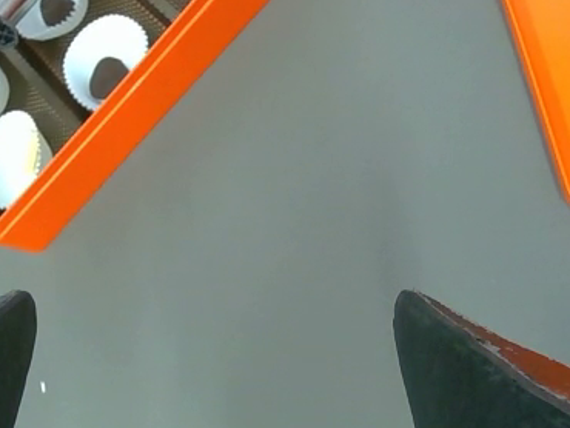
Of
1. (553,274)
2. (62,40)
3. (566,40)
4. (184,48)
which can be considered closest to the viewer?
(553,274)

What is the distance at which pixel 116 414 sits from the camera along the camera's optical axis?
0.412 m

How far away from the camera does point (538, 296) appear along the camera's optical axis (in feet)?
1.162

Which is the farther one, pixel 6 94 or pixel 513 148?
pixel 6 94

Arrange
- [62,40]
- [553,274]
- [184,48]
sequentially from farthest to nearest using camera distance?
[62,40] > [184,48] > [553,274]

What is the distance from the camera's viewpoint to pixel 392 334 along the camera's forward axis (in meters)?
0.372

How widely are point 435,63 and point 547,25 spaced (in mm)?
68

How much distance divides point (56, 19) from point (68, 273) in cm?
21.1

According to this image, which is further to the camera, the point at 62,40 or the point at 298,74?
the point at 62,40

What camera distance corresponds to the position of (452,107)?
0.390 meters

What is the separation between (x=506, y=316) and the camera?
356mm

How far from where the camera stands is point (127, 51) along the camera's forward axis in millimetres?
438

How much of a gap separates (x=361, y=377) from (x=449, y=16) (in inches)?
9.36

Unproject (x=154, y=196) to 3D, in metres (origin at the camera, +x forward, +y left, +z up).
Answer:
(0.437, 0.096, 0.013)

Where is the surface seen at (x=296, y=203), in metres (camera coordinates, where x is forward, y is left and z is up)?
(0.406, -0.007, 0.007)

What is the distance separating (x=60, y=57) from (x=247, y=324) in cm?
26.3

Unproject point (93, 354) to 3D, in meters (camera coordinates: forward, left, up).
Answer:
(0.426, 0.139, -0.102)

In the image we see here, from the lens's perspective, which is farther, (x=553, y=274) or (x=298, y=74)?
(x=298, y=74)

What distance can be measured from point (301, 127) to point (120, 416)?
237 mm

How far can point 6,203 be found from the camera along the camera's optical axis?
1.420 feet

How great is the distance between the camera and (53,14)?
1.585 feet

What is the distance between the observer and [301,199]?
1.329ft

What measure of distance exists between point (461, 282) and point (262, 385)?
0.139 meters
